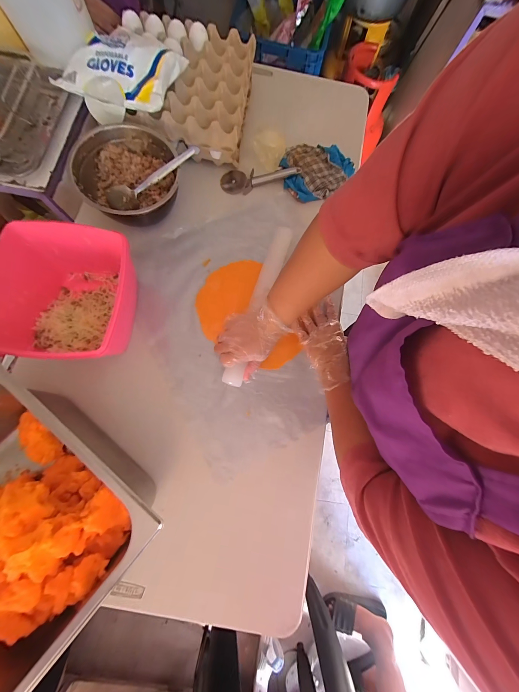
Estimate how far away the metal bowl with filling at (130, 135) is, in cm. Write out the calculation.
Opposite edges: (71, 175), (178, 175)
Physical size: about 21.7 cm
Size in the image = 178 - 71 = 107 px
Focal length: about 240 px
Distance from the camera = focal length * physical size / size in the image = 240 * 21.7 / 107 = 48.7 cm
